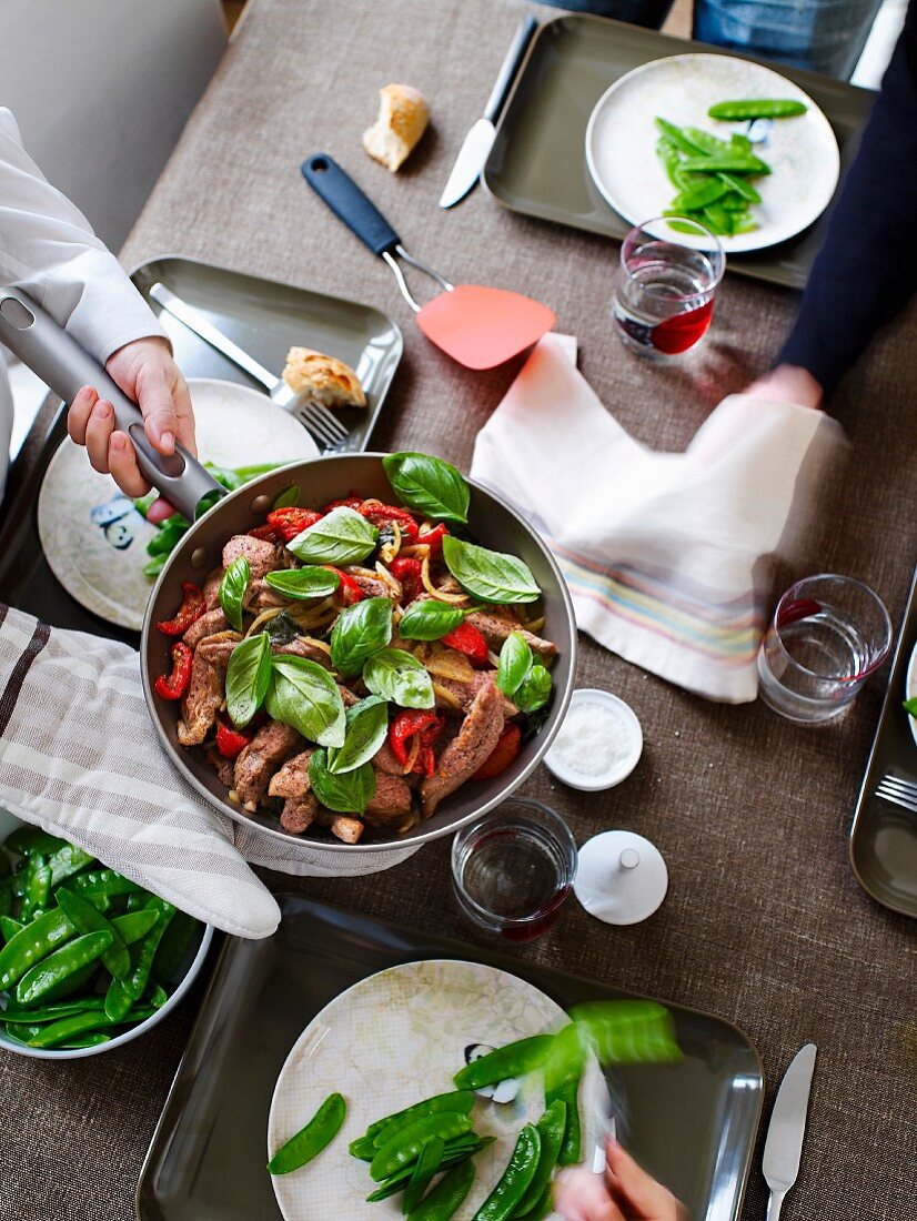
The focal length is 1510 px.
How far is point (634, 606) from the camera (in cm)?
125.0
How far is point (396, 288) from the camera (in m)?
1.396
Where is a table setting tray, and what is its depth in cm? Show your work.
Pixel: (564, 117)
Endpoints: (505, 109), (843, 171)
Size in pixels = √((843 − 505)² + (171 − 109)²) = 344 px
True size ≈ 33.1 cm
Distance = focal length × true size / size in pixels = 1510 × 33.1 / 344 = 145.3 cm
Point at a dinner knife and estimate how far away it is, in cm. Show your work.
Pixel: (486, 123)
Endpoints: (450, 207), (533, 19)
Size in pixels = √((533 − 450)² + (207 − 19)²) = 206 px
True size ≈ 19.7 cm
Distance = focal length × true size / size in pixels = 1510 × 19.7 / 206 = 144.4 cm
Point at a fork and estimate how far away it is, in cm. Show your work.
Pixel: (254, 369)
Endpoints: (154, 285), (344, 444)
Size in pixels = √((344 − 154)² + (444 − 285)²) = 248 px
True size ≈ 21.7 cm
Distance = focal length × true size / size in pixels = 1510 × 21.7 / 248 = 132.1 cm
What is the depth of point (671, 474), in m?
1.266
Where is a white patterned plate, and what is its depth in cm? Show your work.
Pixel: (111, 520)
Endpoints: (52, 571), (275, 404)
Size in pixels = √((275 − 52)² + (571 − 404)²) = 279 px
True size ≈ 23.2 cm
Distance = focal length × true size / size in pixels = 1510 × 23.2 / 279 = 125.6 cm
